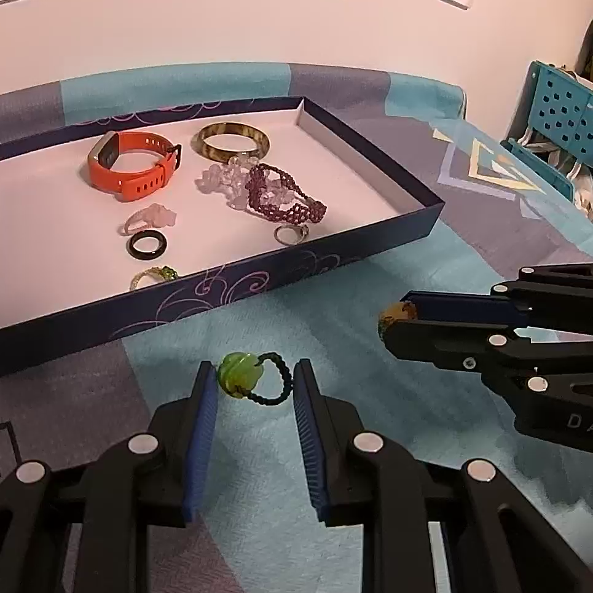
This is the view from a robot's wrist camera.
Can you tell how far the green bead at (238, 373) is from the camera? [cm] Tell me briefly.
The depth of the green bead at (238, 373) is 11.9 cm.
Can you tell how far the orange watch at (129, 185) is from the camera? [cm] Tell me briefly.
The depth of the orange watch at (129, 185) is 23.0 cm.
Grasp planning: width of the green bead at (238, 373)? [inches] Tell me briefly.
For the green bead at (238, 373), the width is 0.5 in.
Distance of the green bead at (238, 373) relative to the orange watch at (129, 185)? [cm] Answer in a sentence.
Taking depth into account, the orange watch at (129, 185) and the green bead at (238, 373) are 16.1 cm apart.
